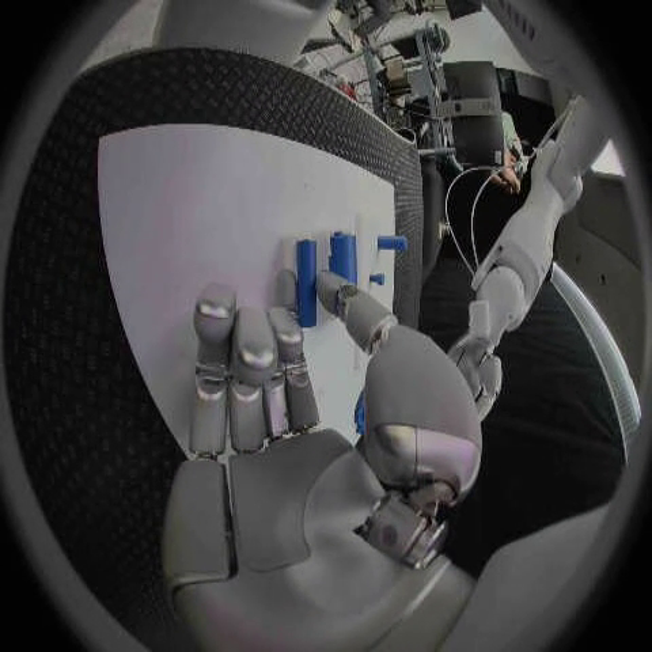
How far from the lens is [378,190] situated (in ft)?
0.792

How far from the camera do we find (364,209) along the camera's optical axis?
21.5 cm

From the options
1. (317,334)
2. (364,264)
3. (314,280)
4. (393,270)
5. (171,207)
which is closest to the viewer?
(171,207)

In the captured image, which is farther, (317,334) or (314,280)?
(317,334)

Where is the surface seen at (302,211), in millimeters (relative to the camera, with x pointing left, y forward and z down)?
(16, 140, -76)

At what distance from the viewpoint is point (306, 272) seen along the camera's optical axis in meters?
0.132

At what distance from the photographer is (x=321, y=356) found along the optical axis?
19.2cm

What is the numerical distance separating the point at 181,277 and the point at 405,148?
49.9 centimetres

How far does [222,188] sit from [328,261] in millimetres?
109

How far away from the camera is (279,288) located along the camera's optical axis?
13.6 cm

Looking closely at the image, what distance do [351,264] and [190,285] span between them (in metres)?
0.122

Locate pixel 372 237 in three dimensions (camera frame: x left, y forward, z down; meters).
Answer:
(-0.073, 0.240, -0.099)

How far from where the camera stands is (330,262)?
0.504 feet

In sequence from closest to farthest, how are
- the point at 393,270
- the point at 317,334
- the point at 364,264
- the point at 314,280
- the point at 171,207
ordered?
the point at 171,207 → the point at 314,280 → the point at 317,334 → the point at 364,264 → the point at 393,270

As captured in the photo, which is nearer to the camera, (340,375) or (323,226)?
(323,226)

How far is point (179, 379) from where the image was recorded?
0.287 ft

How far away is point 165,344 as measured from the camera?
3.11 inches

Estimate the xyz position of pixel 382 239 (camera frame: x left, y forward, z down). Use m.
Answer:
(-0.086, 0.238, -0.096)

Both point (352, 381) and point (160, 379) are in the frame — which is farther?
point (352, 381)

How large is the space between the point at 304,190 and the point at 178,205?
0.100m

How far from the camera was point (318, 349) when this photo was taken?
187 mm

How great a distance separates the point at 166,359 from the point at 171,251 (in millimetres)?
48

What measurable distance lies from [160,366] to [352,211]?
0.213 m
